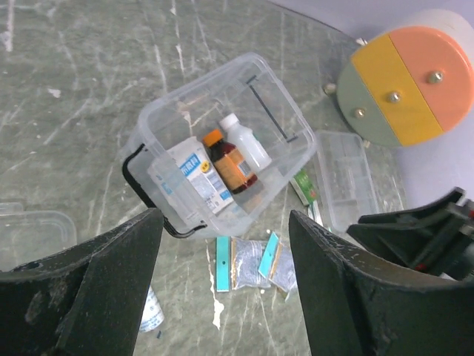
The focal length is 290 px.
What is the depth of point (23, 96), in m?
0.34
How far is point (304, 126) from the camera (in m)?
0.41
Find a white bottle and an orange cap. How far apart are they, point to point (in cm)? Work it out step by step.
White bottle: at (241, 136), depth ≈ 45.0 cm
Orange cap: at (215, 135), depth ≈ 42.7 cm
Gap in the image plane ≈ 3.8 cm
Depth gap = 45.0 - 42.7 = 2.3 cm
Total distance = sqrt(gap in the image plane^2 + depth gap^2) = sqrt(3.8^2 + 2.3^2) = 4.4 cm
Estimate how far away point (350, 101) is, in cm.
62.9
